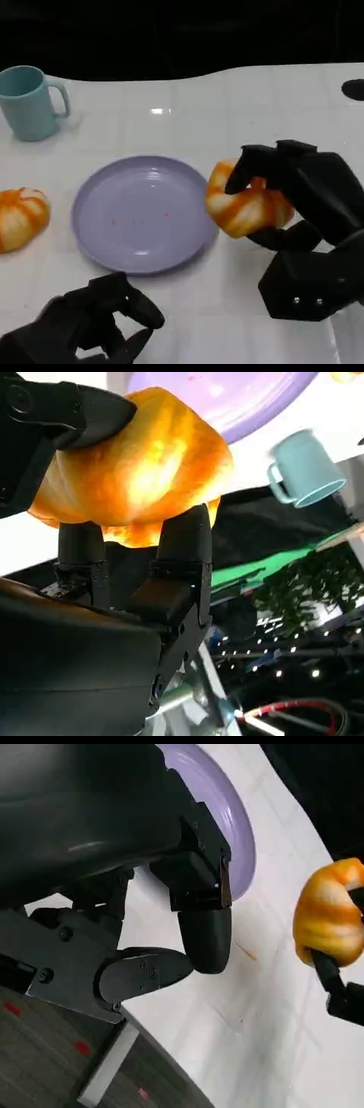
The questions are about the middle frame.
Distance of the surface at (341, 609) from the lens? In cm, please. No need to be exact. 412 centimeters
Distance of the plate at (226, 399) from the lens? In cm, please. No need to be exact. 30 centimeters
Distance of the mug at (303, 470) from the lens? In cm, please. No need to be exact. 44 centimeters
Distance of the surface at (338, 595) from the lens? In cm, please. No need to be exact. 401 centimeters
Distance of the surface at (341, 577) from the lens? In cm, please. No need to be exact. 398 centimeters
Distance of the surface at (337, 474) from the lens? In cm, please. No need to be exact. 43 centimeters
